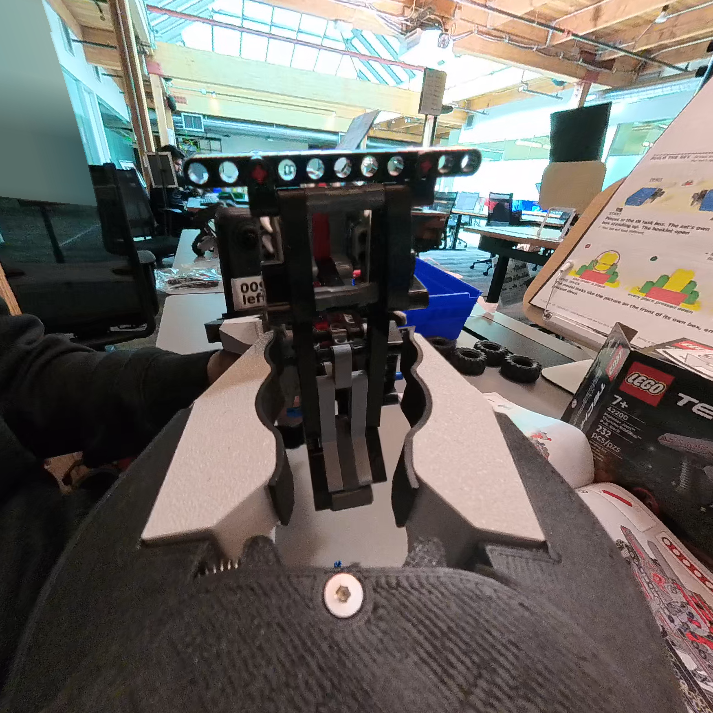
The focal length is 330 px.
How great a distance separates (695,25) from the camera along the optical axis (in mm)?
4786

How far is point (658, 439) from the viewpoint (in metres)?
0.290

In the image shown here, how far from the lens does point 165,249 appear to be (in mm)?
2651

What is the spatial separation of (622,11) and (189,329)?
721.0 cm

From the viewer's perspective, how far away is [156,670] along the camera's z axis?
4.0cm

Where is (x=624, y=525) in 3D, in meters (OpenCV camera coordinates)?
(0.226, 0.143, 0.284)

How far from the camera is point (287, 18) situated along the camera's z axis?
4.904m

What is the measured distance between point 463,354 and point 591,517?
1.667ft

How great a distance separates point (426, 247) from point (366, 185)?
4.063 metres

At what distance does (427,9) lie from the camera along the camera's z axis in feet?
14.138

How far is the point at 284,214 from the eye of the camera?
0.331 feet

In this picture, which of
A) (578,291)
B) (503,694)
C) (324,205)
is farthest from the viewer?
(578,291)

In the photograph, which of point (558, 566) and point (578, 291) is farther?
point (578, 291)

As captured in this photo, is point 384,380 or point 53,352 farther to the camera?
point 53,352

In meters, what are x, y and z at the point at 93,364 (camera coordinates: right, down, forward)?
(-0.249, 0.007, 0.300)

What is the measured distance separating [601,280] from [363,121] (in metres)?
1.281

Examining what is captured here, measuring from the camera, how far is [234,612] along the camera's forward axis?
4.6 centimetres
